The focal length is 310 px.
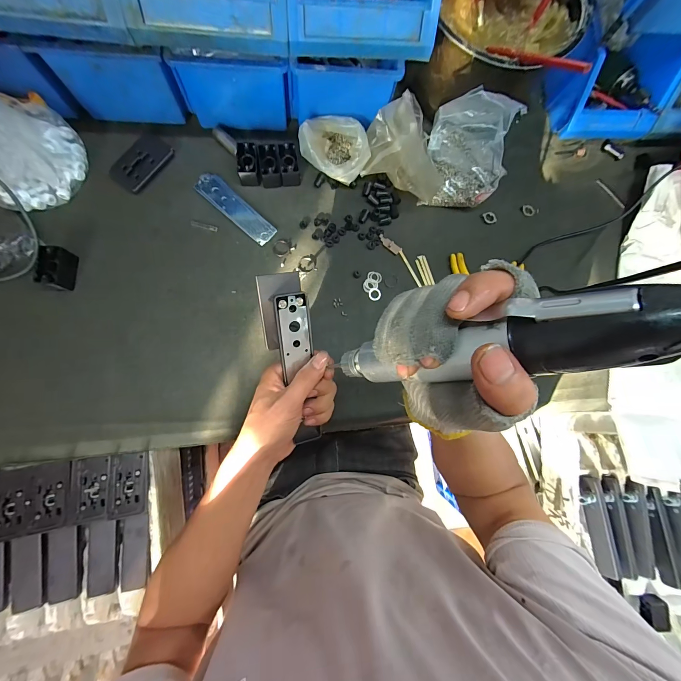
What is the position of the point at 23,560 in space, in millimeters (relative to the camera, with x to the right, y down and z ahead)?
(-431, 300, 419)

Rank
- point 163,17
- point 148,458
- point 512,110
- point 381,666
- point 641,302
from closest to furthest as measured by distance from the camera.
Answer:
point 641,302 → point 381,666 → point 163,17 → point 512,110 → point 148,458

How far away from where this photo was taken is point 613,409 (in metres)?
0.474

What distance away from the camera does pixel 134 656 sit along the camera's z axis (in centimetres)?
30.2

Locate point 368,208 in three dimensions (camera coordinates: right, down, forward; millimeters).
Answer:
(44, -209, 489)

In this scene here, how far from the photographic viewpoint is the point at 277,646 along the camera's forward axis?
0.860 feet

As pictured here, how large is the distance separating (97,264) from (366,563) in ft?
1.728

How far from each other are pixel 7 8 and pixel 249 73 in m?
0.229

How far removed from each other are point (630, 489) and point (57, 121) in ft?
3.731

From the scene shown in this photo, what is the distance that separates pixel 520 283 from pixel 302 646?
320 mm

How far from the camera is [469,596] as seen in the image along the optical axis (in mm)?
267

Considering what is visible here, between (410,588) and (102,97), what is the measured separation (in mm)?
707

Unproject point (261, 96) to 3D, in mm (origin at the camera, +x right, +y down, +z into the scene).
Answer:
(-113, -349, 440)

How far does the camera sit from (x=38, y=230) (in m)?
0.434

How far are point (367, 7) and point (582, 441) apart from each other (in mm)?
762

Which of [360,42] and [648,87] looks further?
[648,87]

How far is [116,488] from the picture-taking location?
42.2cm

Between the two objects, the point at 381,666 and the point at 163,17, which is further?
the point at 163,17

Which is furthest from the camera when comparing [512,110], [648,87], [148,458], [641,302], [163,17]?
[648,87]

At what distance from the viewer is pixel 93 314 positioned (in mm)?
430

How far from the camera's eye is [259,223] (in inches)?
18.53

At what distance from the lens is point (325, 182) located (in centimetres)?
49.1

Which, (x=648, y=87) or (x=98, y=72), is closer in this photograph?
(x=98, y=72)
